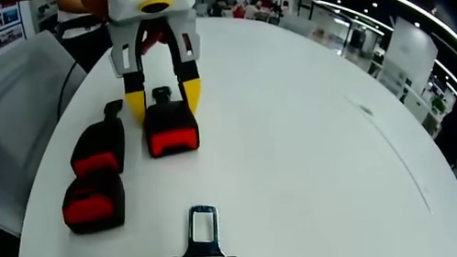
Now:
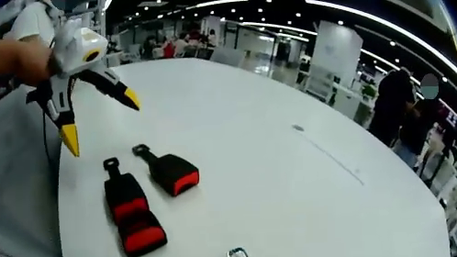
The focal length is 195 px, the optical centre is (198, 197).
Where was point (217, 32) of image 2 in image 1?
[291, 5]
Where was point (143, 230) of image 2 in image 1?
[88, 200]
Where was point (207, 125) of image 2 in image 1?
[251, 78]
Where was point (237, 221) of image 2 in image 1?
[243, 218]
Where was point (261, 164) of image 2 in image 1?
[310, 139]
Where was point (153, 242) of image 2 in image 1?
[97, 218]
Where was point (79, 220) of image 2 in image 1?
[53, 171]
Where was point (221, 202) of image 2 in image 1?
[230, 180]
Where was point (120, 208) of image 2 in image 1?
[84, 163]
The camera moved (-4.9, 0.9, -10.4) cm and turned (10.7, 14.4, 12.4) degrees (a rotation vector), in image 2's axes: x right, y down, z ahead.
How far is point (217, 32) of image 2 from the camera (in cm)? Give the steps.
Same point in image 1: (291, 5)
Lens distortion: too large to triangulate
Depth ≈ 362.4 cm
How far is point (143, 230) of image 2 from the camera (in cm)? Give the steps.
Same point in image 1: (88, 200)
Lens distortion: too large to triangulate
Depth ≈ 20.9 cm
